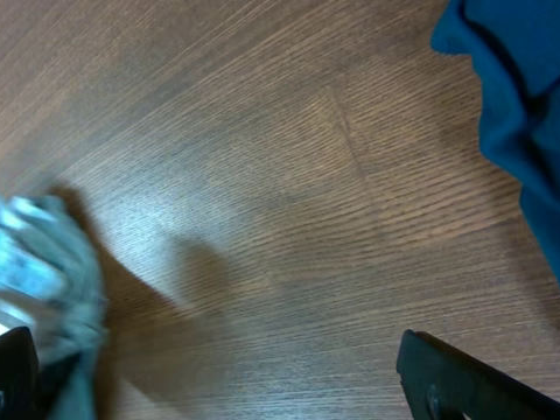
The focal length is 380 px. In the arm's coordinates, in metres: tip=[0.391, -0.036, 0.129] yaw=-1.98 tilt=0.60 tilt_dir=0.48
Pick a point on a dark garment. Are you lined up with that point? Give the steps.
Dark garment: at (530, 40)
Where the gripper would land if it went straight down: (340, 254)
Offset right in the image ≈ 0.074 m
Offset up in the image ≈ 0.092 m
Image right, in the arm's axes = (cos(yaw), sin(yaw)) = (cos(-1.98), sin(-1.98)) = (-0.398, -0.917)
Image up, in the arm's axes = (-sin(yaw), cos(yaw)) = (0.917, -0.398)
Move = offset right · image right + offset up · image up = 0.074 · (-0.398, -0.917) + 0.092 · (0.917, -0.398) = (0.055, -0.104) m
Goal = tip + move = (0.391, -0.036) + (0.055, -0.104) = (0.446, -0.140) m
Length of the move = √(0.055² + (-0.104)²) = 0.118 m
Lined up (within 0.02 m)? 0.118 ≥ 0.02, so no
